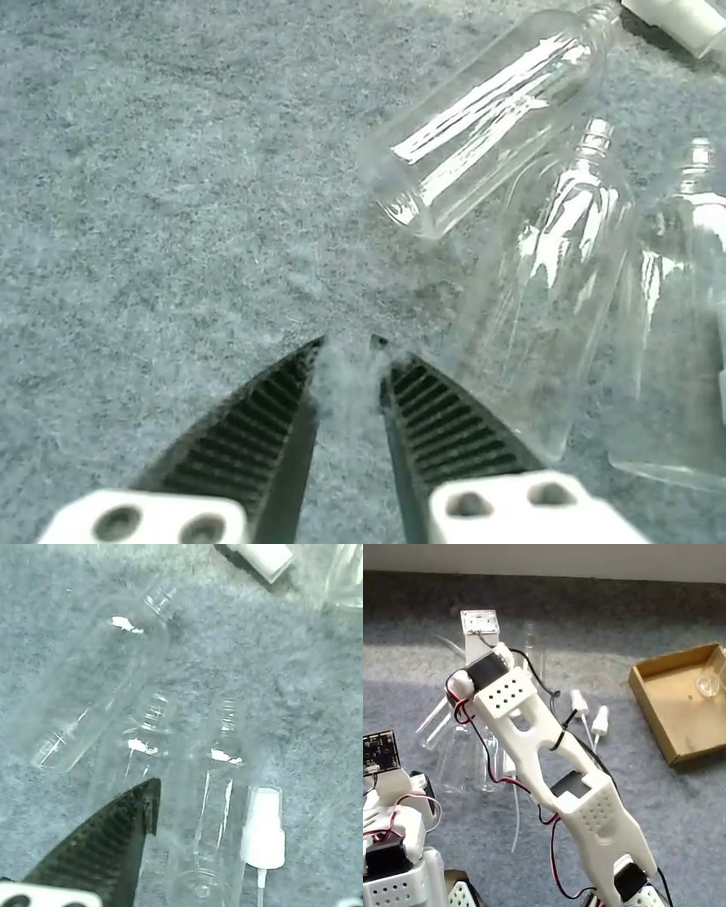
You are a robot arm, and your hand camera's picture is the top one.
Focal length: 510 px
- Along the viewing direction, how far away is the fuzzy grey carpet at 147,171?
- Roughly 8.1 in
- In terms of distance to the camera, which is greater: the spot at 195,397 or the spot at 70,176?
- The spot at 70,176
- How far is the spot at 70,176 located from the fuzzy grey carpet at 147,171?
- Roughly 1.2 in
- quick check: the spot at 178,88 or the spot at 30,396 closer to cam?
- The spot at 30,396
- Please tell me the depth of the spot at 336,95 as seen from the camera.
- Roughly 8.5 in
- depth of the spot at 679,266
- Roughly 7.5 in
